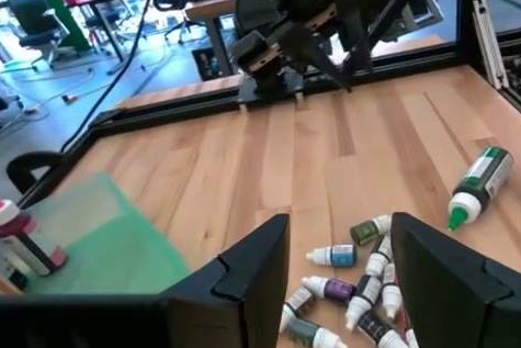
Looking at this photo, which direction (right or left) should the gripper shift to avoid the red-capped dropper bottle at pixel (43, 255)?
Answer:
right
what vertical direction in the picture gets the gripper away from the red-capped dropper bottle, down or up?
Answer:
up
